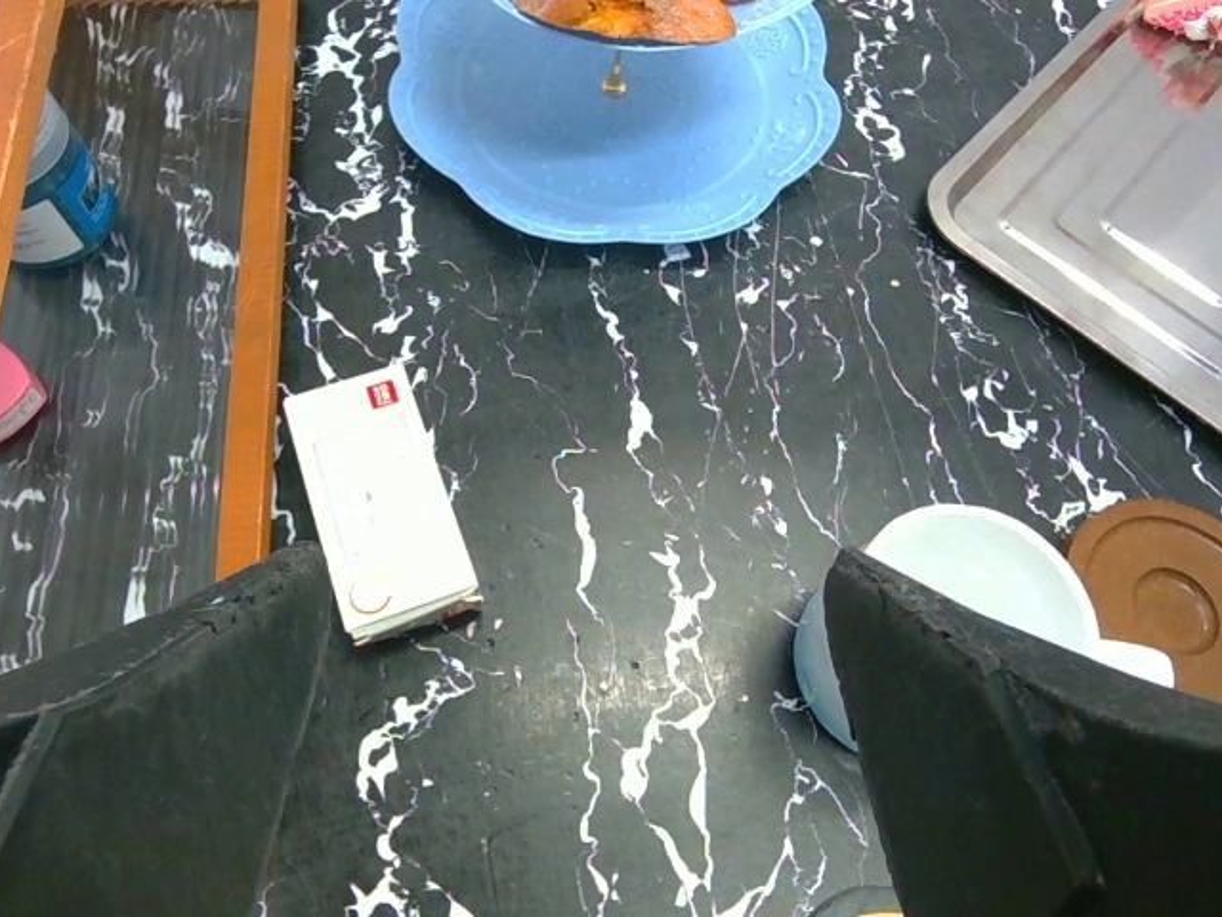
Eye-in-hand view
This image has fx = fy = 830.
[request] Pretend the robot grabs the mug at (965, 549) and brings it to the white box at (375, 488). Does the gripper carry it left or right in the frame?
[reply] left
[request] Is the white box at (375, 488) thinner than 30 millimetres across?
[reply] no
